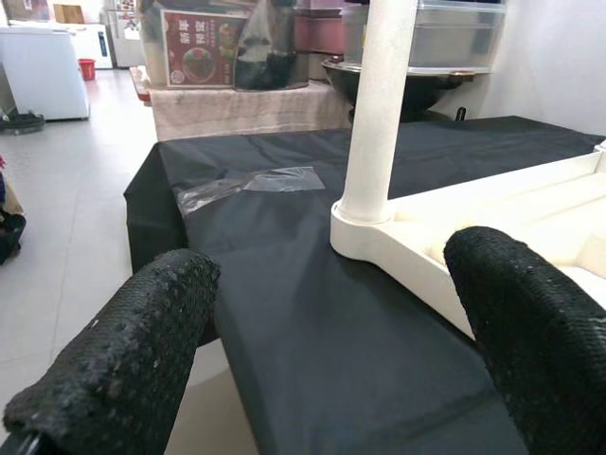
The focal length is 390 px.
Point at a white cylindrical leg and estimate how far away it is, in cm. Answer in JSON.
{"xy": [390, 27], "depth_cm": 27.4}
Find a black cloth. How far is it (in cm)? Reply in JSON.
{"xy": [346, 367], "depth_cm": 23.2}
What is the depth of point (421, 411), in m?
0.21
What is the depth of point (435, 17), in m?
0.83
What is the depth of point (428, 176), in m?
0.53
